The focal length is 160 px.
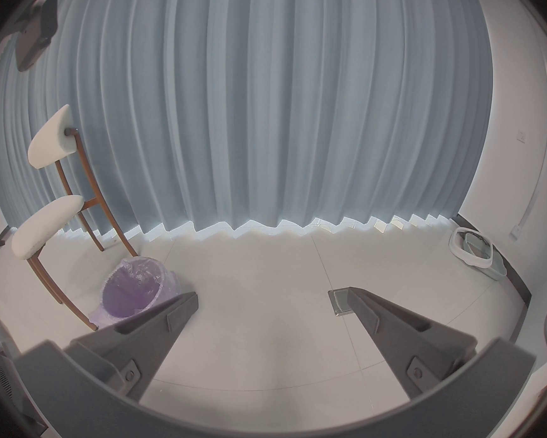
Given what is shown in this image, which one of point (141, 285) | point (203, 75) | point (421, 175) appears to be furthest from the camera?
point (421, 175)

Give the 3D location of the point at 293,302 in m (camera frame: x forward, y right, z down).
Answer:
(0.603, 0.077, 0.328)

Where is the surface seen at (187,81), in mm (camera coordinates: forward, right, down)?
(501, -359, -570)

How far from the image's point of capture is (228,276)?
696mm

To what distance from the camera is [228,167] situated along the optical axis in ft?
2.329

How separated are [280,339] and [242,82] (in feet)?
3.294

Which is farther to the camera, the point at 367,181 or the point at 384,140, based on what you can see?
the point at 367,181

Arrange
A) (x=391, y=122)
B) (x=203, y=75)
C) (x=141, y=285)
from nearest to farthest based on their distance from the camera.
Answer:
1. (x=141, y=285)
2. (x=203, y=75)
3. (x=391, y=122)

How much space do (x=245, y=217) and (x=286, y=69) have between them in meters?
0.771

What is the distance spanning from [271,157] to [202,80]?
1.543ft

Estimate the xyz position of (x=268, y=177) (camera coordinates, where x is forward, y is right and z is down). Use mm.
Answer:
(772, -25, -199)

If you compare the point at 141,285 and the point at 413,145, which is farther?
the point at 413,145

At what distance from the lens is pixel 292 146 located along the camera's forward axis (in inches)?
28.46

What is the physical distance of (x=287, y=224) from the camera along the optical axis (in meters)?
0.998

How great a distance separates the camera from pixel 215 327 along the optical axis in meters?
0.508

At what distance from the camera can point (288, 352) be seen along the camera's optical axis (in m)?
0.447

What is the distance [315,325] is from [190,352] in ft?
1.472

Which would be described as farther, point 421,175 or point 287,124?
point 421,175

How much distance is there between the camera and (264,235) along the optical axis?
933 millimetres

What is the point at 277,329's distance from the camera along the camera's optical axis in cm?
51.4

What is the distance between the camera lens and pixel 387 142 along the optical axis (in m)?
0.688

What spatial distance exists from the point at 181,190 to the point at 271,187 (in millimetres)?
513

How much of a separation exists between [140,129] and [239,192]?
570 mm
